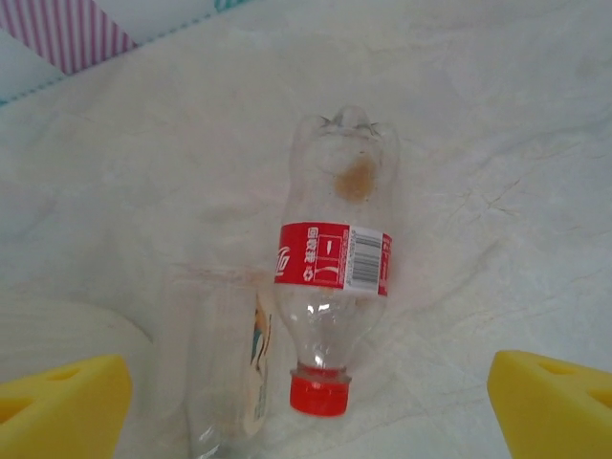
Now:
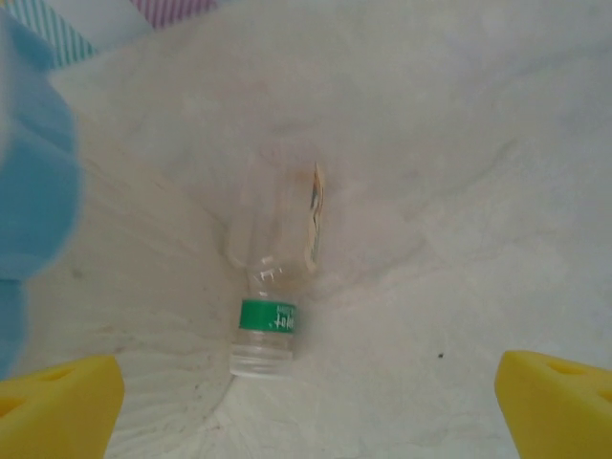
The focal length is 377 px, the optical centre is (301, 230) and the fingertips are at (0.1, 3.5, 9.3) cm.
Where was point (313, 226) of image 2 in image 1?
[257, 376]
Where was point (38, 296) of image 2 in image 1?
out of view
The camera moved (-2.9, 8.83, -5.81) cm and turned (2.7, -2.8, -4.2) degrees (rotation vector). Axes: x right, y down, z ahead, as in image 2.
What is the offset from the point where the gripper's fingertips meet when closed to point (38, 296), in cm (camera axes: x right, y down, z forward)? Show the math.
In image 1: out of view, so can't triangulate
Depth ≈ 14.2 cm
Right of the camera = (x - centre x) × depth / focal length = (38 - 301) × 14.2 / 377 = -9.9 cm
Down from the camera = (y - centre y) × depth / focal length = (296 - 230) × 14.2 / 377 = 2.5 cm
Offset = (right, down, depth) - fingertips = (-9.9, 2.5, 14.2) - (0.1, 3.5, 9.3) = (-10.0, -1.0, 4.9) cm
Would closing now pinch that exact spot? no
